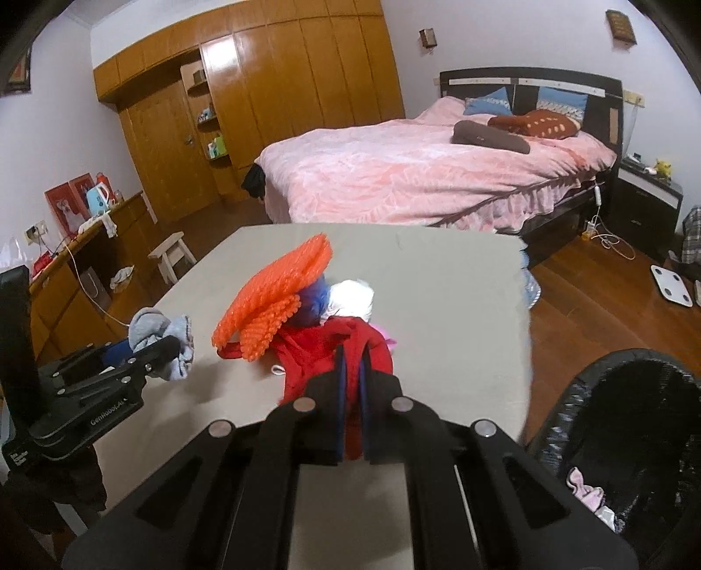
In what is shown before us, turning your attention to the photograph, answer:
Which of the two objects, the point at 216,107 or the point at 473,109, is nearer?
the point at 473,109

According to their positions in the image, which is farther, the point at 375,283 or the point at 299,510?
the point at 375,283

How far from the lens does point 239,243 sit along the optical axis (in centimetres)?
52.3

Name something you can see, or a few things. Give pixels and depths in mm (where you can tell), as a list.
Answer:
- white wad (352, 298): 261 mm
- orange net (275, 293)
- pink bed (416, 175): 657 mm
- wooden wardrobe (262, 96): 2260 mm
- small stool (171, 254): 1574 mm
- white scale (673, 285)

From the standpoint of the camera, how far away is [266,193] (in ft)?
5.252

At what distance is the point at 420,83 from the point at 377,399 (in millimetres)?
3466

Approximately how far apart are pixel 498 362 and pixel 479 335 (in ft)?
0.117

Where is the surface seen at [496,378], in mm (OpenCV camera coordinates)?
(124, 78, 197)

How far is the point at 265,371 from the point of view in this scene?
25.5 cm

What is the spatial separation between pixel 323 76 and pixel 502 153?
2.701m

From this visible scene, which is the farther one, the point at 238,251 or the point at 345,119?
the point at 345,119

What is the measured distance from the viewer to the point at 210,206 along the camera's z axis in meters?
3.078

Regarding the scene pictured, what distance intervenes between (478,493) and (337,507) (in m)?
0.140

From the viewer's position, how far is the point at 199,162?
274.7cm

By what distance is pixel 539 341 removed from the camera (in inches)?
28.44

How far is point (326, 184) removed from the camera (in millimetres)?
647

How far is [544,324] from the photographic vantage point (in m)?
0.767

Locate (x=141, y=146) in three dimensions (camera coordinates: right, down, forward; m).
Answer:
(-2.670, -1.791, 2.267)
